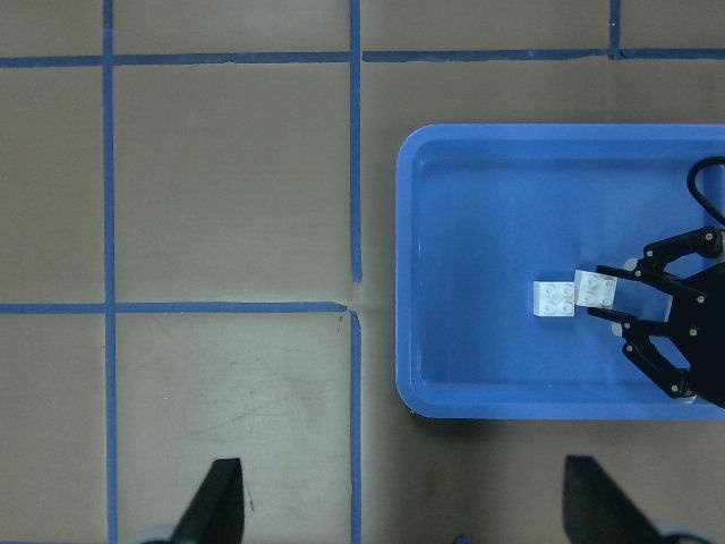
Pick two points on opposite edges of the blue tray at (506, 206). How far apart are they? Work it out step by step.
Real size: about 26.1 cm
Opposite edges: (560, 125), (560, 417)
Size in the image = 417 - 125 = 292 px
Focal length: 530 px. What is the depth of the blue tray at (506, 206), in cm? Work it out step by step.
Depth = focal length * real size / size in the image = 530 * 26.1 / 292 = 47.4 cm
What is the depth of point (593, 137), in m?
0.466
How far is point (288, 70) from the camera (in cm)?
50.5
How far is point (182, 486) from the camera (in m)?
0.513
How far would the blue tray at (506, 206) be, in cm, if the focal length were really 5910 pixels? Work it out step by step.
Depth = focal length * real size / size in the image = 5910 * 26.1 / 292 = 528.3 cm
